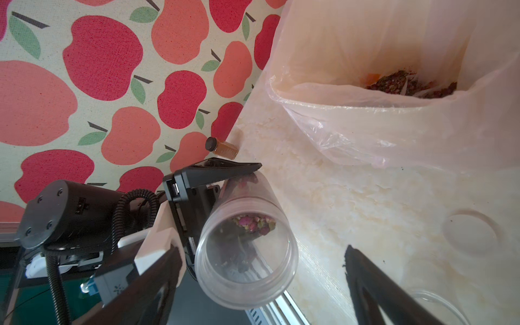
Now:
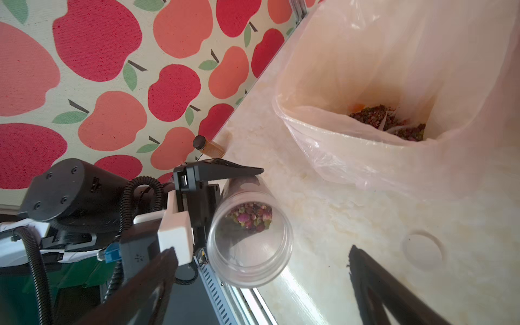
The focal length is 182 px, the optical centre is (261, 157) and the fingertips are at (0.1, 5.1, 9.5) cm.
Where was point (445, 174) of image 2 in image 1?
[486, 134]
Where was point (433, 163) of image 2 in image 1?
[467, 122]
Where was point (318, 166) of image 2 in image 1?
[324, 149]
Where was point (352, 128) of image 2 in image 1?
[356, 97]
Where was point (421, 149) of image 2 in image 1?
[447, 105]
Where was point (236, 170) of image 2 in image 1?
[228, 170]
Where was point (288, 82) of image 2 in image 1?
[281, 61]
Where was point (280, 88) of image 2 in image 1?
[273, 70]
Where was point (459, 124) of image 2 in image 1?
[499, 63]
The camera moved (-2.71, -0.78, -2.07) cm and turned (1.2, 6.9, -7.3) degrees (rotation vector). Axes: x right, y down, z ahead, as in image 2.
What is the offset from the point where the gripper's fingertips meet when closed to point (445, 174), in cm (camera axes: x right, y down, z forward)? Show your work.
In image 1: (486, 134)
Lens distortion: small, but non-square pixels can throw off triangulation
Depth by eye ≈ 17.3 cm
Right of the camera = (x - centre x) × depth / focal length = (445 - 261) × 17.3 / 182 = 17.5 cm
Down from the camera = (y - centre y) × depth / focal length = (174 - 157) × 17.3 / 182 = 1.6 cm
Offset = (right, down, depth) - fingertips = (17.5, 1.6, 17.3) - (0.1, 5.1, 9.5) = (17.4, -3.5, 7.8) cm
Would the fingertips close on that exact spot? no
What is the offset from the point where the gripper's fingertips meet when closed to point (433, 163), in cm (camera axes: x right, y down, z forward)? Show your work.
In image 1: (467, 122)
Lens distortion: small, but non-square pixels can throw off triangulation
Depth by eye ≈ 17.3 cm
Right of the camera = (x - centre x) × depth / focal length = (433 - 261) × 17.3 / 182 = 16.3 cm
Down from the camera = (y - centre y) × depth / focal length = (163 - 157) × 17.3 / 182 = 0.6 cm
Offset = (right, down, depth) - fingertips = (16.3, 0.6, 17.3) - (0.1, 5.1, 9.5) = (16.2, -4.5, 7.8) cm
Would the fingertips close on that exact spot? no
